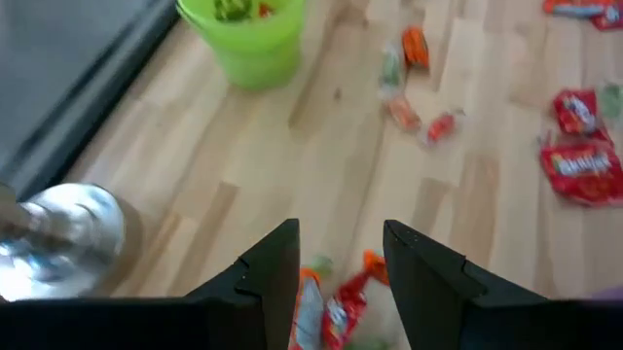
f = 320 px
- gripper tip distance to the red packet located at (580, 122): 41.3 cm
